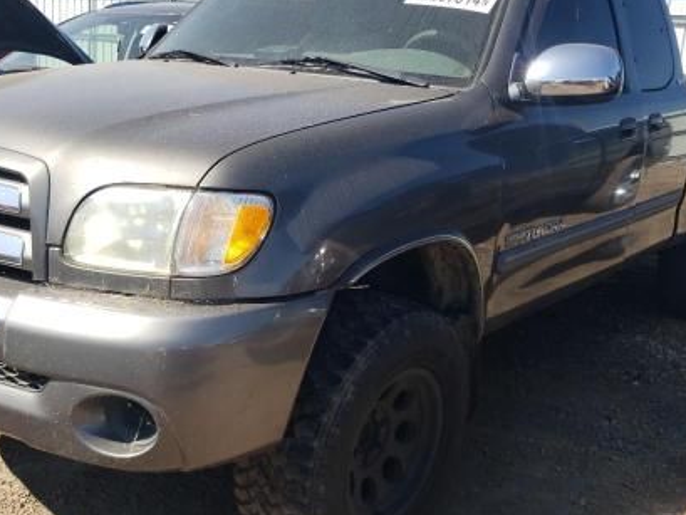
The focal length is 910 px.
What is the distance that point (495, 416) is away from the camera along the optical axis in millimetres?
3894

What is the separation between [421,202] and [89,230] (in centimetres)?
92

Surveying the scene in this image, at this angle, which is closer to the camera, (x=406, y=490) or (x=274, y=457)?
(x=274, y=457)

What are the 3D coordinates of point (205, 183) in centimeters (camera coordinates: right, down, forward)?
(-32, -17, 213)

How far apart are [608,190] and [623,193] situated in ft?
0.58

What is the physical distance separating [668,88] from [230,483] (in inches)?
108

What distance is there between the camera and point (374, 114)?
103 inches

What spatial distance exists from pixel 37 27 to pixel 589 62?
2981 millimetres

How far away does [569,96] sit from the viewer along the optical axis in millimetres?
3244

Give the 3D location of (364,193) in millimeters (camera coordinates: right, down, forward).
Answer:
(57, -165, 2376)

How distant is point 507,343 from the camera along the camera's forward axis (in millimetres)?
4796

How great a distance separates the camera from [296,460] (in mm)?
2313

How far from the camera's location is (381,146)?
251cm

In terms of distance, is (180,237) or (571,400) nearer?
(180,237)

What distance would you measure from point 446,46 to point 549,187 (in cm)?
61

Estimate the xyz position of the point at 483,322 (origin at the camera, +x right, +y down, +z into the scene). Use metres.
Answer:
(0.47, 0.22, 3.05)

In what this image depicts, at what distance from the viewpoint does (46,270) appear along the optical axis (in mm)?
2181

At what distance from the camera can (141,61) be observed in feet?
11.6

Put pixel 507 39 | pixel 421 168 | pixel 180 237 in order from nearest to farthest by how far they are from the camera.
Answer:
pixel 180 237 < pixel 421 168 < pixel 507 39

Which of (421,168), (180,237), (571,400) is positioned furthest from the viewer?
(571,400)

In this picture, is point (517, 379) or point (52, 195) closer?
point (52, 195)

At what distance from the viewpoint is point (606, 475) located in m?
3.44

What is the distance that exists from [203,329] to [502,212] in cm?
128
